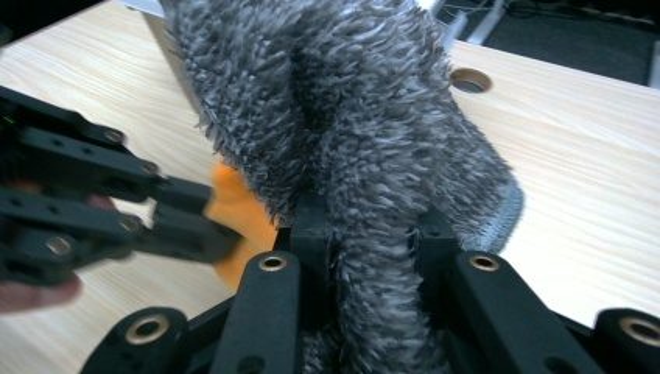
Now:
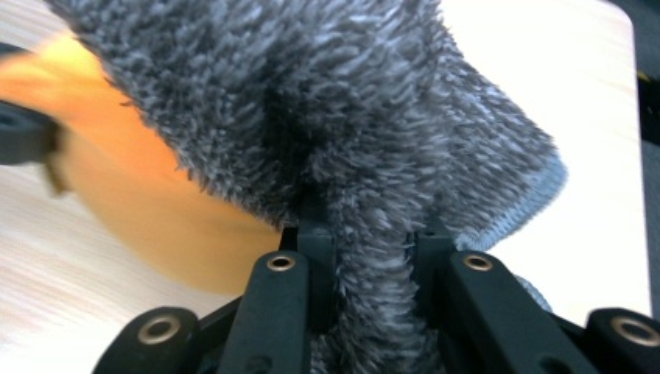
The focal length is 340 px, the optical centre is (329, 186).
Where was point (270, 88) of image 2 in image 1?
moved
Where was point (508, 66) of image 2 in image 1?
[590, 162]
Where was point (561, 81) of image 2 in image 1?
[651, 177]
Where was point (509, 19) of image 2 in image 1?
[587, 120]
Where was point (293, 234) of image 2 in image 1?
on the gripper
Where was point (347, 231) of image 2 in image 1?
moved
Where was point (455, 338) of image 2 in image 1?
on the gripper
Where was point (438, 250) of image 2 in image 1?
on the gripper
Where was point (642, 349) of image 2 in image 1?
on the gripper
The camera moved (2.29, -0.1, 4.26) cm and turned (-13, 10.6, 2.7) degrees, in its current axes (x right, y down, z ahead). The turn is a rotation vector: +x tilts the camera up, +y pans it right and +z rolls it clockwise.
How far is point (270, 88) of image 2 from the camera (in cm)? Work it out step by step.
Same point in image 1: it moved, so can't triangulate
Estimated depth ≈ 7.2 cm
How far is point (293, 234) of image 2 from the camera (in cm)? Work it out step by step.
Same point in image 1: it moves with the camera, so can't triangulate
Estimated depth ≈ 8.6 cm
